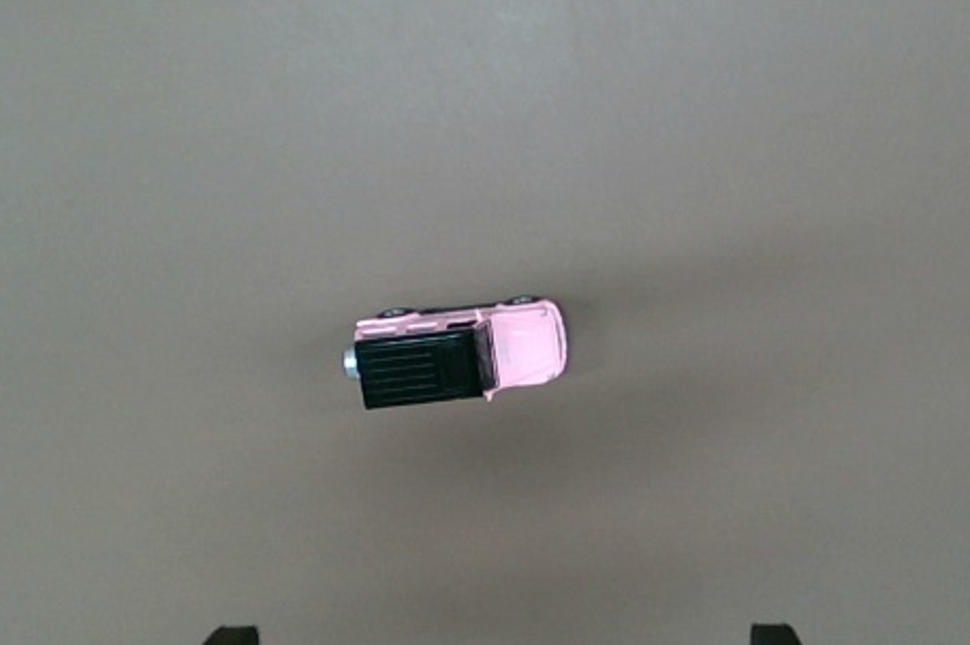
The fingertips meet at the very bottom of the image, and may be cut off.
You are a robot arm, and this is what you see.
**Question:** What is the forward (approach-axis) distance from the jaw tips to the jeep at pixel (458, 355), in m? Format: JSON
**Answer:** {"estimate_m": 0.319}

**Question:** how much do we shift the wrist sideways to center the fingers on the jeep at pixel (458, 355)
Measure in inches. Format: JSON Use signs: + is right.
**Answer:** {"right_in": -1.9}

